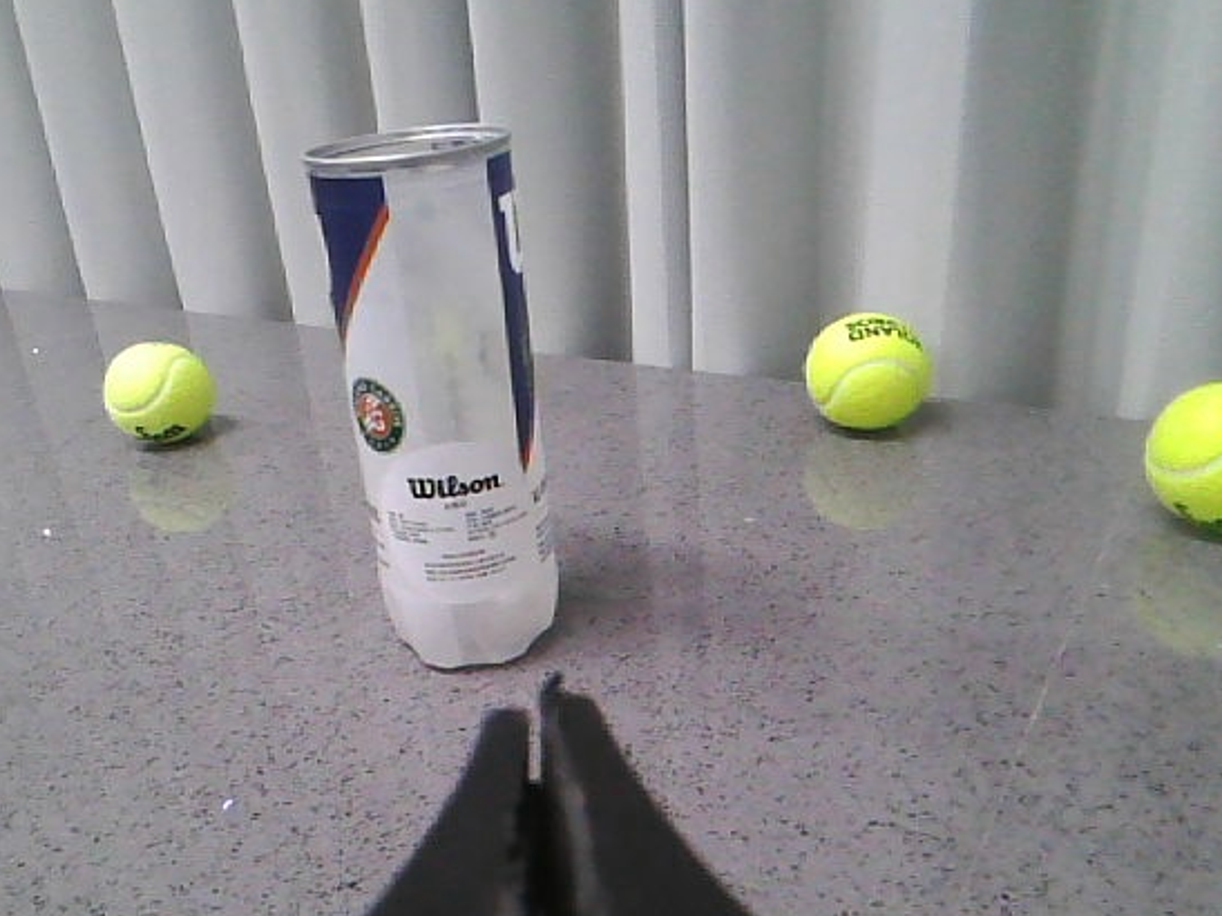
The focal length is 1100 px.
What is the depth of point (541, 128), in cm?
75.6
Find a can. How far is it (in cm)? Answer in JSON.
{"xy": [412, 202], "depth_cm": 36.0}
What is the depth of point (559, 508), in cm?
59.1
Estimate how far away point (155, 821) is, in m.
0.39
